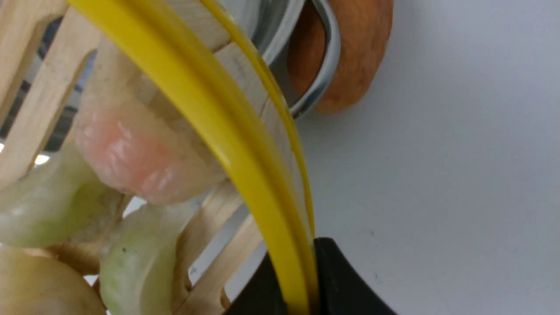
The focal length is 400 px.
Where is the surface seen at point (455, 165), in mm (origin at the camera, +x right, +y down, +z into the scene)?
(118, 1, 282)

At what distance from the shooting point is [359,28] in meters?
0.22

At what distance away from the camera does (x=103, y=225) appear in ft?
0.39

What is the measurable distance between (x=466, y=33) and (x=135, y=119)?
10.04 inches

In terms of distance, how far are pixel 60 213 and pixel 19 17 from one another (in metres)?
0.05

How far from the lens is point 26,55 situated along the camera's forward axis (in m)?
0.10

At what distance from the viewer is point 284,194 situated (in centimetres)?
7.3

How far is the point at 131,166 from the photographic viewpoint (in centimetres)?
9.8

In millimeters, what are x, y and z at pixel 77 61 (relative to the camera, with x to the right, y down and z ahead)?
(-55, -27, 105)

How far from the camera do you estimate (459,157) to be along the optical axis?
0.28 metres

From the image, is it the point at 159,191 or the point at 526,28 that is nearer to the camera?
the point at 159,191

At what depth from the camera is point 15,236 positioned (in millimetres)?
105

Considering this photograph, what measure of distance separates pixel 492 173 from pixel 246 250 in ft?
0.72

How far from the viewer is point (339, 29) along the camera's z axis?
21.6 cm

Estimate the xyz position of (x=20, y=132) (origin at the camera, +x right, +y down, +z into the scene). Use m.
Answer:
(-0.074, -0.009, 0.109)

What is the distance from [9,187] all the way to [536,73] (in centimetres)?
30.8

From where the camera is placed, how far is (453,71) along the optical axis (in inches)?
11.03

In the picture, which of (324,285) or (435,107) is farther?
(435,107)

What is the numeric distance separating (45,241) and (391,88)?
235 mm

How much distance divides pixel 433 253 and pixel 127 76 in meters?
0.25

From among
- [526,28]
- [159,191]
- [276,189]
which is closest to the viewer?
[276,189]

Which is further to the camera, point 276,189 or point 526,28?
point 526,28

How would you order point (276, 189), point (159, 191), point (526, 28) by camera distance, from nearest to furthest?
point (276, 189) < point (159, 191) < point (526, 28)
